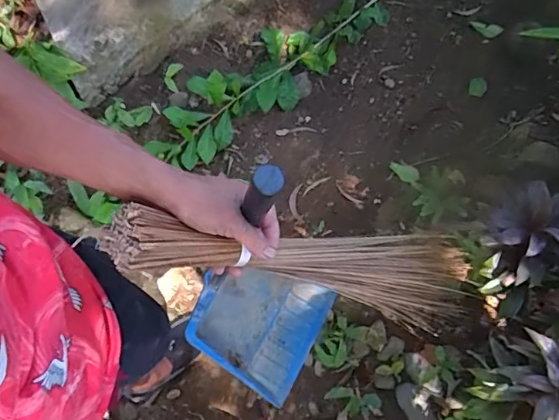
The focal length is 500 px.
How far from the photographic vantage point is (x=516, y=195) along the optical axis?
0.808 metres

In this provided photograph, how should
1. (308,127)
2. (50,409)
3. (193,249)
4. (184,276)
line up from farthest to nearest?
(308,127)
(184,276)
(193,249)
(50,409)

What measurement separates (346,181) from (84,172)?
3.527ft

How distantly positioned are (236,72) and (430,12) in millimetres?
686

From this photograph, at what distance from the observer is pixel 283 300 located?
1018mm

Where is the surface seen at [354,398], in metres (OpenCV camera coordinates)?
(0.179, 0.454, 1.211)

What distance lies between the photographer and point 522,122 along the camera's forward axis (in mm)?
1522

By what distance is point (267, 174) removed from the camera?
1.489ft

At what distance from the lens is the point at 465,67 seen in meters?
1.621

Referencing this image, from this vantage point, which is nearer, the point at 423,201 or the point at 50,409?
the point at 50,409

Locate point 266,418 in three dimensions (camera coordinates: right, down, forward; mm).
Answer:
(-31, 509, 1229)

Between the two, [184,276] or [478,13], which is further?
[478,13]

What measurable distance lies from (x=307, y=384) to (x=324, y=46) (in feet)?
3.326

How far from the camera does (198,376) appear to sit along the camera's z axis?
125.6 cm

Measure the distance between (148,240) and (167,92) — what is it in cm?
117.5

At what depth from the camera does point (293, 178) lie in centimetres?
146.9

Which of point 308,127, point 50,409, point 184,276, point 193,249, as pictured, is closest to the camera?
point 50,409

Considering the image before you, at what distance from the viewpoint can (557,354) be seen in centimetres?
69.6

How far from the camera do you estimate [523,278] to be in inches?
30.05

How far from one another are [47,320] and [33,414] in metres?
0.079

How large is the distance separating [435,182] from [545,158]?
1.008ft

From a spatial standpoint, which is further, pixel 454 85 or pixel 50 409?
pixel 454 85

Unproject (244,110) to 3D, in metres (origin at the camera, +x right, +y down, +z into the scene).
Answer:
(-0.106, -0.299, 1.519)
